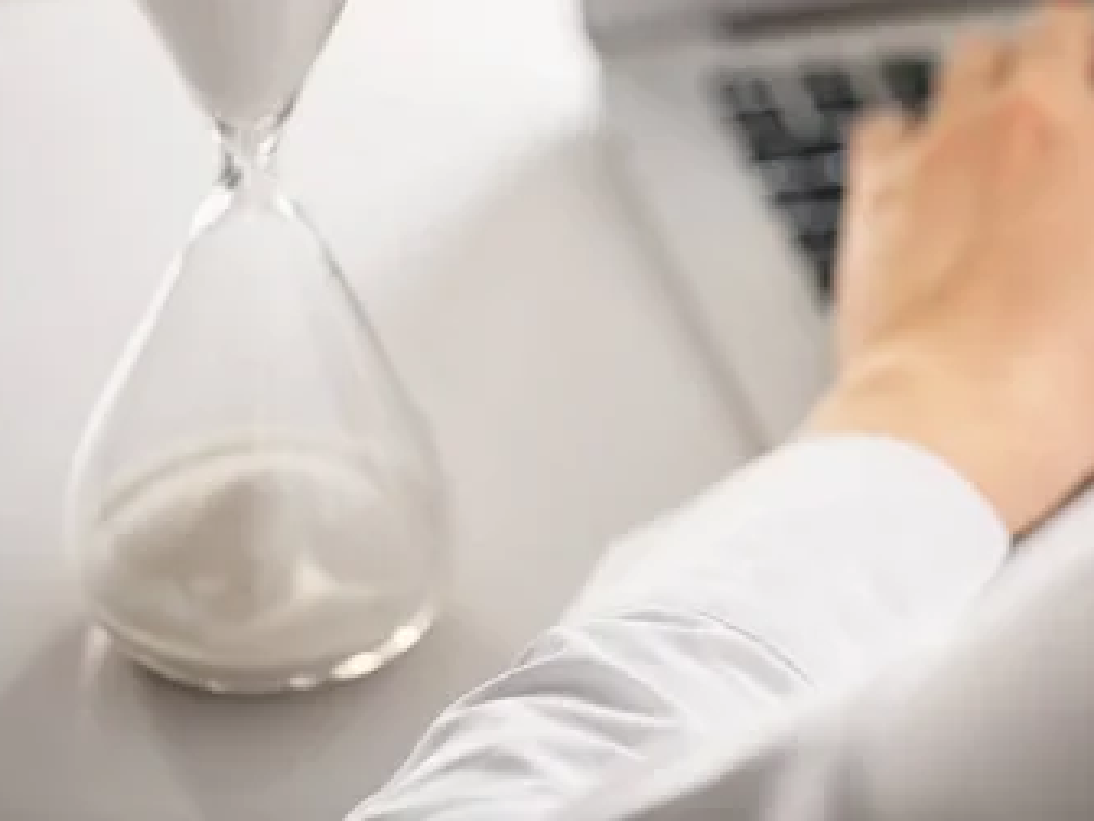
Prompt: Tell me the distance between the camera and the hourglass bottom bulb seen at <265, 565>.
Response: Roughly 58.4 centimetres from the viewpoint.

